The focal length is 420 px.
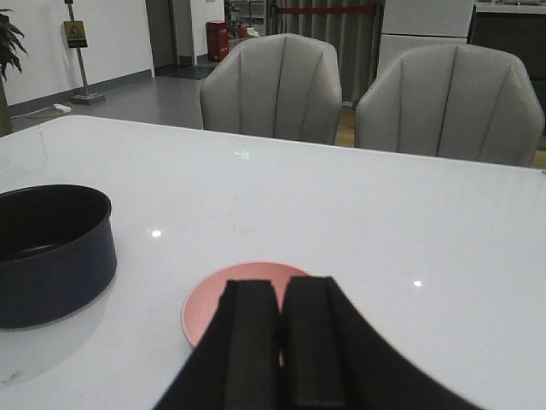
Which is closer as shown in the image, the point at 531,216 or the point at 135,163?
the point at 531,216

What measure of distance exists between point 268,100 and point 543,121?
0.803 meters

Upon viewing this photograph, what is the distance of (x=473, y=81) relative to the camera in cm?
118.0

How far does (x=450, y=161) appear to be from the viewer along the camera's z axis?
83.7cm

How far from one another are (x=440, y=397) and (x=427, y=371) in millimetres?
359

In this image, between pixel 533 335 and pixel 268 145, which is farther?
pixel 268 145

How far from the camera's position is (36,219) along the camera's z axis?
0.536m

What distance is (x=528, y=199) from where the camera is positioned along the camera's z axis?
0.689m

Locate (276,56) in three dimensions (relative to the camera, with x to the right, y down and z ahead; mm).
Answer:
(21, -466, 1419)

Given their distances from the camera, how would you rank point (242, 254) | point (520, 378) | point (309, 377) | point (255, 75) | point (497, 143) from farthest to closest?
point (255, 75), point (497, 143), point (242, 254), point (520, 378), point (309, 377)

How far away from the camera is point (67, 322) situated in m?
0.432

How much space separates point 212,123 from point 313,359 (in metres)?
1.392

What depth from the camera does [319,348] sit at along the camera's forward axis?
84 millimetres

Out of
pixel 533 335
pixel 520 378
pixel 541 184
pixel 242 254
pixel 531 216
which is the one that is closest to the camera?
pixel 520 378

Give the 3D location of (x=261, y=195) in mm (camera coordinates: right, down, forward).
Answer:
(-15, 0, 703)

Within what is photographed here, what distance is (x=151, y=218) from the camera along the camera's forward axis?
2.062ft

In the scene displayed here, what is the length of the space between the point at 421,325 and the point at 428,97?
3.131ft

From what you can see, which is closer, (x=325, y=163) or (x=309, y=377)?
(x=309, y=377)

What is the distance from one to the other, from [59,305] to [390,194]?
0.510 metres

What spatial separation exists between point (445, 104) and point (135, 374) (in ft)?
3.752

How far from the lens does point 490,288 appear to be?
48.7cm

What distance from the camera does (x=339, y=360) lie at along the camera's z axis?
0.081 m

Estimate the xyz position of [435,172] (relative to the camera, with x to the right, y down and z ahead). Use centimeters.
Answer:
(30.7, -4.1, 78.7)
